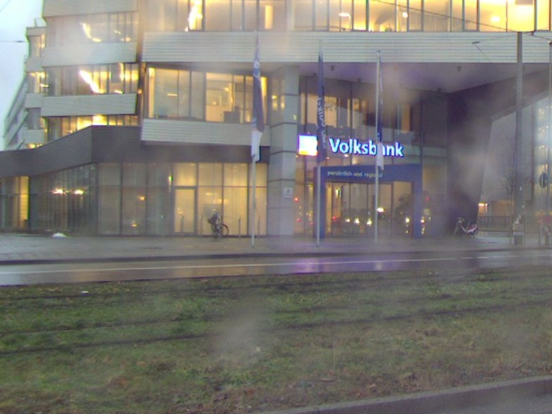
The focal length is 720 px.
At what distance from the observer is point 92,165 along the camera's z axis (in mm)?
40344

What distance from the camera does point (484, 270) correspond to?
15838mm

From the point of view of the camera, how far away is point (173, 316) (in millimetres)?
9301

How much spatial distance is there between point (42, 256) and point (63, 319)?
10.5 m

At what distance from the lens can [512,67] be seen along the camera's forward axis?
35491 mm

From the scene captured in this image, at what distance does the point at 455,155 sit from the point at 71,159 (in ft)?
72.5

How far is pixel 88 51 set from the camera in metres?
57.0

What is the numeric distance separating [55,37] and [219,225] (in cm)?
2823

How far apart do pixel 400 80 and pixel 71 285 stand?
98.9 feet

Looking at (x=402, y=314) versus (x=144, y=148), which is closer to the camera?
(x=402, y=314)

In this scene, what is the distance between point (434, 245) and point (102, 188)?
21.8 meters

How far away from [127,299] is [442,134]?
34701mm

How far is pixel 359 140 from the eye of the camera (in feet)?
131

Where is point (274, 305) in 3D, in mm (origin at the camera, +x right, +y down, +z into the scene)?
(9, 1348, 10367)

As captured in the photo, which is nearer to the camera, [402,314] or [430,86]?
[402,314]

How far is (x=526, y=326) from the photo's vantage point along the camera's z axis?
7739 millimetres

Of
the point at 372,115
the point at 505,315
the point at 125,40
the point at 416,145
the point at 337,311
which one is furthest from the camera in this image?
the point at 125,40

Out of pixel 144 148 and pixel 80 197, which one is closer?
pixel 144 148

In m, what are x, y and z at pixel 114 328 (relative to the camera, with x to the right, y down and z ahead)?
(-1.75, 1.31, 8.52)

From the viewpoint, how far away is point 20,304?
10.5 meters

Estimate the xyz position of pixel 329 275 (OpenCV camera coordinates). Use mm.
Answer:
(1163, 1381, 15116)

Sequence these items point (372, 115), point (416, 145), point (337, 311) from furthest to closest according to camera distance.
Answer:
1. point (416, 145)
2. point (372, 115)
3. point (337, 311)

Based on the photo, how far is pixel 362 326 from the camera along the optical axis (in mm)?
8102
